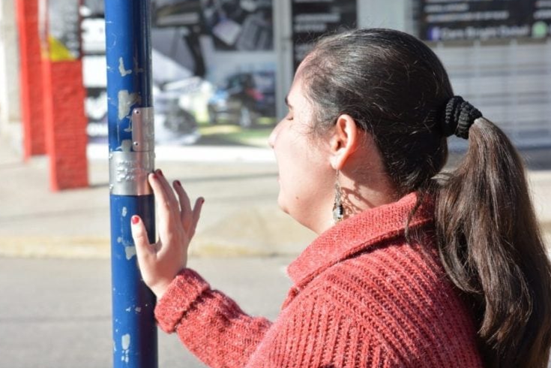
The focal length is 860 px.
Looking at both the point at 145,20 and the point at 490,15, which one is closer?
the point at 145,20

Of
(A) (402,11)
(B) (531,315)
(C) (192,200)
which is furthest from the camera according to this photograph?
(A) (402,11)

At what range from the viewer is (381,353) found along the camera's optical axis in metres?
1.44

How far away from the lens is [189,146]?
39.3ft

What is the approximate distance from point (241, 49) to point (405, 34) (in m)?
10.3

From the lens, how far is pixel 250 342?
192cm

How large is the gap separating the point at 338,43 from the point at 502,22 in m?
10.9

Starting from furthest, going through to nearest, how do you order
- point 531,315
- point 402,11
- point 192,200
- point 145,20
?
point 402,11 > point 192,200 > point 145,20 > point 531,315

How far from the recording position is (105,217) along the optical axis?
8644 mm

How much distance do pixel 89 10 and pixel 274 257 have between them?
5474mm

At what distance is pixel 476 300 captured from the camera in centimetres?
161

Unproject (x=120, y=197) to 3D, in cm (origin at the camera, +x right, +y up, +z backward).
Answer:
(-35, -3, -196)

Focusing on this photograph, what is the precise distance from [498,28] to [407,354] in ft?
36.8

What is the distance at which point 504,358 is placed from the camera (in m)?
1.60

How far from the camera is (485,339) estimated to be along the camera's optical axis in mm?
1598

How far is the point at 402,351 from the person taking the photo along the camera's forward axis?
1.45 meters

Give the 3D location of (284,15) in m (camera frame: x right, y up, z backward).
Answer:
(0.12, 2.34, -11.92)

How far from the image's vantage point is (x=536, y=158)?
38.0 feet

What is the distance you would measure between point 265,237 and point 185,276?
613 cm

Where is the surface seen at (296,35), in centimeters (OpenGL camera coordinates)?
(29, 205, -1188)

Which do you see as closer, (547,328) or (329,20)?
(547,328)

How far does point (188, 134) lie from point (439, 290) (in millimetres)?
10568

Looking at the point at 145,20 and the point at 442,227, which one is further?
the point at 145,20
